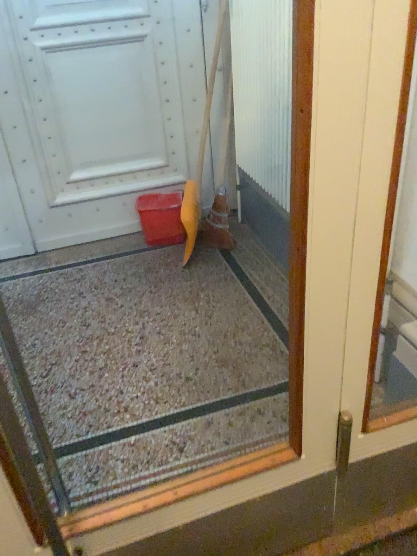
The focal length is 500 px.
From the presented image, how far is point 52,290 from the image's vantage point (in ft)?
9.19

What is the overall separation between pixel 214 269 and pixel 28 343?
1.08 metres

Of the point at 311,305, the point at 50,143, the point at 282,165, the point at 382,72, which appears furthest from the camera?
the point at 50,143

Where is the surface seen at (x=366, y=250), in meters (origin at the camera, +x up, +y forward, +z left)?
(0.05, 0.98, -0.31)

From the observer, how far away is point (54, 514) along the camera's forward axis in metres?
1.58

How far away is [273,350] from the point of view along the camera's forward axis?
2.24m

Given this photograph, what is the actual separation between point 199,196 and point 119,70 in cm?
92

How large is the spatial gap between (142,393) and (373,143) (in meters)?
1.50

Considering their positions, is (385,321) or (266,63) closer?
(385,321)

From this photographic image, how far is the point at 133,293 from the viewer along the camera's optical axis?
8.95 feet

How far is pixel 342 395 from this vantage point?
1.18 meters

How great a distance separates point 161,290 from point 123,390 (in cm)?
76

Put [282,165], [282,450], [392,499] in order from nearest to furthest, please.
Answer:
[282,450] → [392,499] → [282,165]

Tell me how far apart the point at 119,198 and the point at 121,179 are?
0.43ft

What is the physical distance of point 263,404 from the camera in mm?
1972

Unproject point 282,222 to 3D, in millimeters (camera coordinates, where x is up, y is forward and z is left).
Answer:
(294, 2654, -393)

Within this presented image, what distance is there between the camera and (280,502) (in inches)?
51.7

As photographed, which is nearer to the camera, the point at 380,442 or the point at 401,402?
the point at 380,442

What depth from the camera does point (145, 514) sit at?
1169 millimetres

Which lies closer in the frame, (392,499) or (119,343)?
(392,499)

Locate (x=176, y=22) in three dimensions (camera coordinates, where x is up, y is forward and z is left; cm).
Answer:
(143, 280, 18)

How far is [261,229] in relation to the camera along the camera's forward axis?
2.98 metres

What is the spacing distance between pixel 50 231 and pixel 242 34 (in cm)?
155
